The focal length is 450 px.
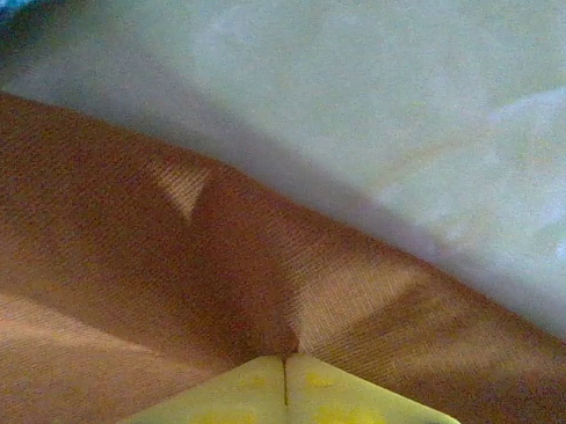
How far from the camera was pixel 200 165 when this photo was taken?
0.088 m

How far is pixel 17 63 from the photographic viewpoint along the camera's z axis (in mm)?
87

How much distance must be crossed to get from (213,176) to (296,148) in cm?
1.7

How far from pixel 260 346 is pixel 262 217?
29mm

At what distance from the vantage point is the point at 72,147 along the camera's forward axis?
3.35 inches

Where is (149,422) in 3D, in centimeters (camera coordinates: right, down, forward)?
(-2.0, 3.1, 6.6)

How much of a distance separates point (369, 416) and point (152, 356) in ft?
0.165

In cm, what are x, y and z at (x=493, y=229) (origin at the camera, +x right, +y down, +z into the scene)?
(4.4, 0.4, 9.4)

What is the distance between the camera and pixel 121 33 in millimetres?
84

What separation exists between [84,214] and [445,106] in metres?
0.074

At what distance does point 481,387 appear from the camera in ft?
0.330

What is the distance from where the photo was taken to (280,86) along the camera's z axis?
87mm

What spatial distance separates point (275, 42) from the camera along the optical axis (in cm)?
8.4

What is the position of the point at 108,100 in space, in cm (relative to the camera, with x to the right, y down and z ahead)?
(-3.5, -2.2, 8.8)

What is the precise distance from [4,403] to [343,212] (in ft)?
0.297

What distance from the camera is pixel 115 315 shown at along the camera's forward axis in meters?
0.094

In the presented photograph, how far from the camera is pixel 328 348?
0.097 m

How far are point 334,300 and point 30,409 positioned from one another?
76 millimetres
